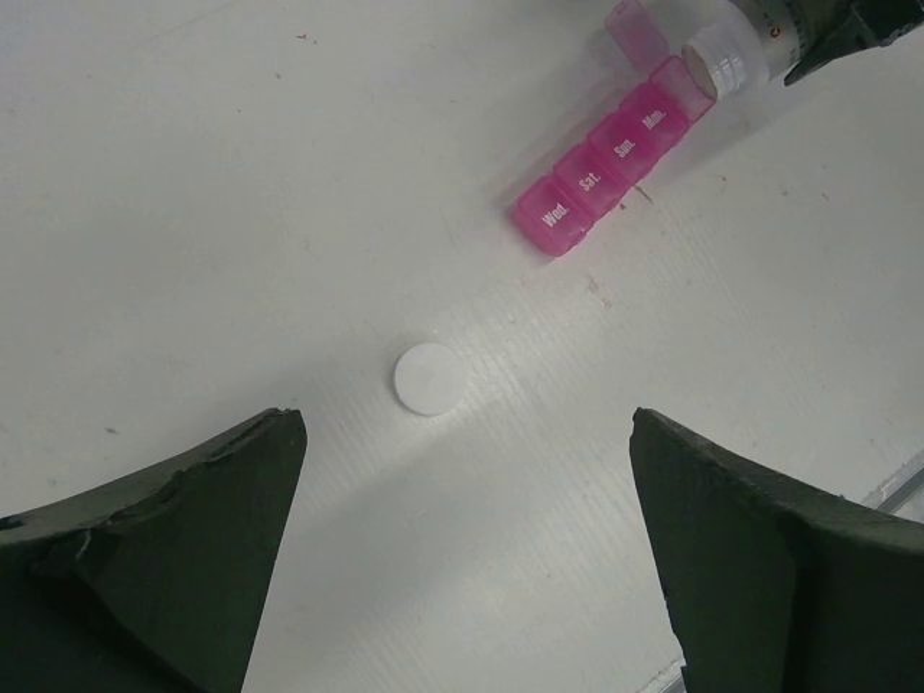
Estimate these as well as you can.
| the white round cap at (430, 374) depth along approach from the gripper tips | 10.5 cm. |
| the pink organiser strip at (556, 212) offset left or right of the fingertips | Right by 4.9 cm. |
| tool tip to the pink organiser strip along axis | 17.3 cm. |
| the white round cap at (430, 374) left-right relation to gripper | Left. |
